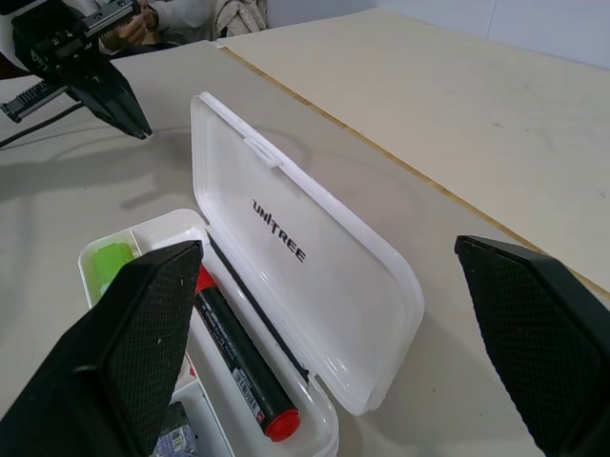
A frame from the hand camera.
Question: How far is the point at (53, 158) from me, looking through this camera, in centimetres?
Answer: I'd say 37.4 cm.

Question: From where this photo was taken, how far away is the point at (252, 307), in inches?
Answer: The depth is 9.3 in.

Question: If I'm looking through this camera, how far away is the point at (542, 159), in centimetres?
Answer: Approximately 37.1 cm.

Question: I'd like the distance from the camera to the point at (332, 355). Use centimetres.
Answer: Depth: 18.4 cm.

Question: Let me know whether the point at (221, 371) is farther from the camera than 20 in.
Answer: No

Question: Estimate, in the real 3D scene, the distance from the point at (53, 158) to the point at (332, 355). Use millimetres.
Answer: It's about 352 mm.

